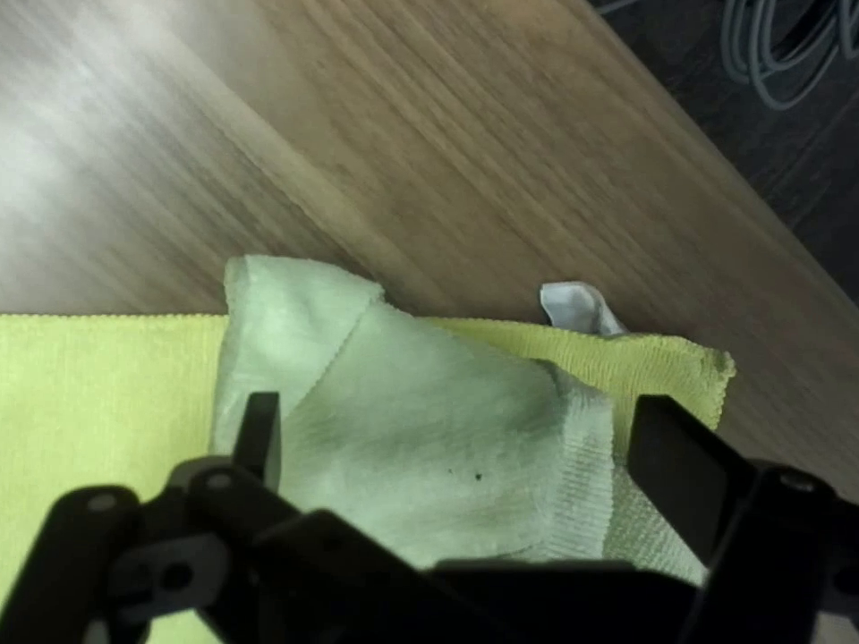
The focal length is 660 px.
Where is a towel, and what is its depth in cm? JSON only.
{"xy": [420, 439], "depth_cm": 17.4}
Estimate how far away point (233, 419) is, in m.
0.170
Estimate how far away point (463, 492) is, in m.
0.173
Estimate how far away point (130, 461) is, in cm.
20.4
